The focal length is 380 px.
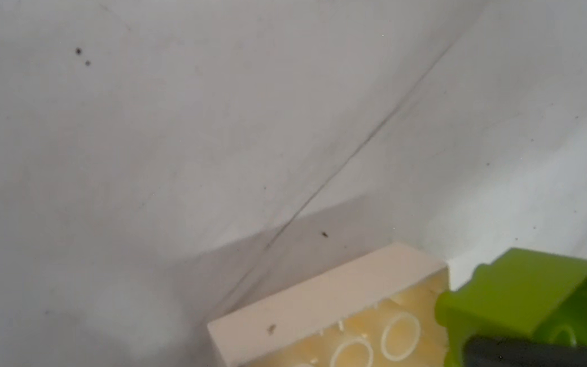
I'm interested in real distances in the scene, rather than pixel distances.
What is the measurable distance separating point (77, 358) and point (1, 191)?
43 mm

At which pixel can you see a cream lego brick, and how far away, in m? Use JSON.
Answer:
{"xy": [329, 310], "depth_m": 0.098}

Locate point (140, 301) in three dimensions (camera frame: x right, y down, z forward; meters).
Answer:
(-0.040, 0.029, 0.094)

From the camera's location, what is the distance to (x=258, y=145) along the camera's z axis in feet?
0.34

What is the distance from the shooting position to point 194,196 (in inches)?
3.82

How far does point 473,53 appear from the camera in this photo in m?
0.14

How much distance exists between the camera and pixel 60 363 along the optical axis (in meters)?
0.09

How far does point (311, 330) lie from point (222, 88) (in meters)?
0.06

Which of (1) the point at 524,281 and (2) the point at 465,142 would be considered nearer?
(1) the point at 524,281

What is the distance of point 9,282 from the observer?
0.258 ft

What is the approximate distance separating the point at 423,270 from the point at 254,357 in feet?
0.17

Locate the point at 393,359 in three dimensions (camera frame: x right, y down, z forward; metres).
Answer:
(0.025, 0.043, 0.103)

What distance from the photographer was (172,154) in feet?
0.31

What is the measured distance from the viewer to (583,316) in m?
0.10

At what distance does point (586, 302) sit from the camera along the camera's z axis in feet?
0.33

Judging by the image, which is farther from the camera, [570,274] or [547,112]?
[547,112]

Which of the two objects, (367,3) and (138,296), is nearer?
(138,296)
